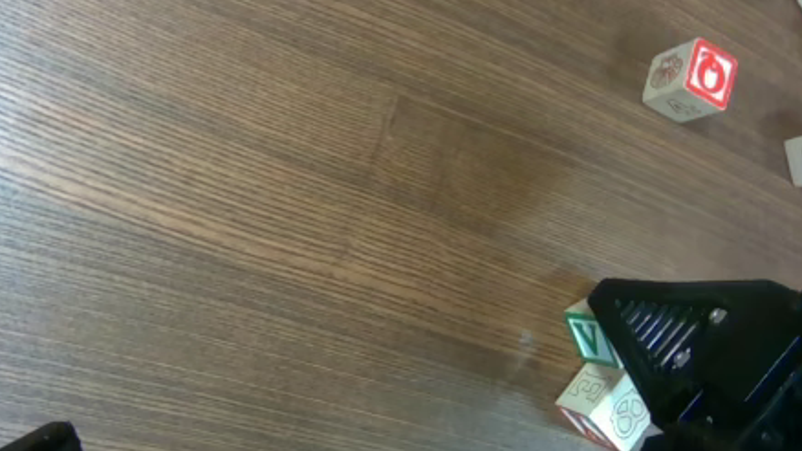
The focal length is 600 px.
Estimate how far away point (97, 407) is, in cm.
24.1
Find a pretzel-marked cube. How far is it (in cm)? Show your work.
Location: (694, 68)
Endpoints: (678, 122), (703, 39)
Size in pixels = √((703 − 678)² + (122 − 39)²) = 87 px
Real size ≈ 4.4 cm
Distance from the camera = focal length × real size / size in pixels = 600 × 4.4 / 87 = 30.3 cm
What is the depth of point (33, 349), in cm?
23.5
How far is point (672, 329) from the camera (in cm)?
23.5
